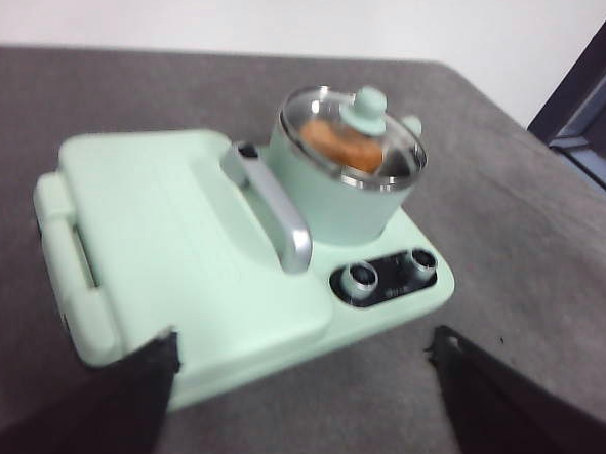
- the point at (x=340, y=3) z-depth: 86 centimeters.
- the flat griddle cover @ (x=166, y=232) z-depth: 37 centimeters.
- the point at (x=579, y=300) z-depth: 64 centimeters.
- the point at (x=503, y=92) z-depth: 141 centimeters.
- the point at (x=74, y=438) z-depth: 8 centimeters.
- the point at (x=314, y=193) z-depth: 43 centimeters.
